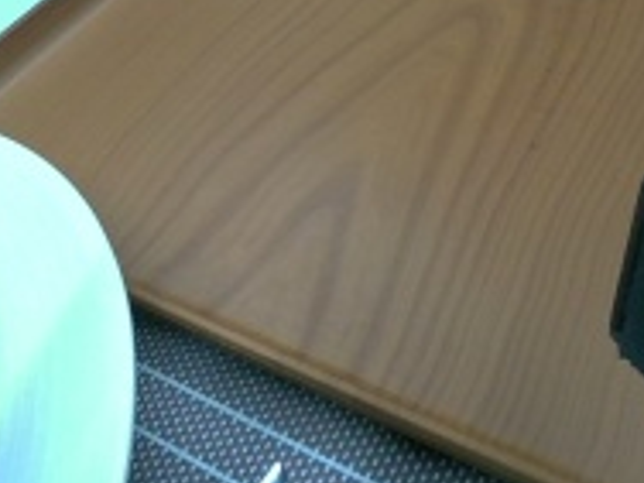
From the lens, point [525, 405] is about 14.4 centimetres away.
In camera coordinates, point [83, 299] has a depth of 13.8 centimetres.
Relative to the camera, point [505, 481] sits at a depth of 13.8 centimetres.
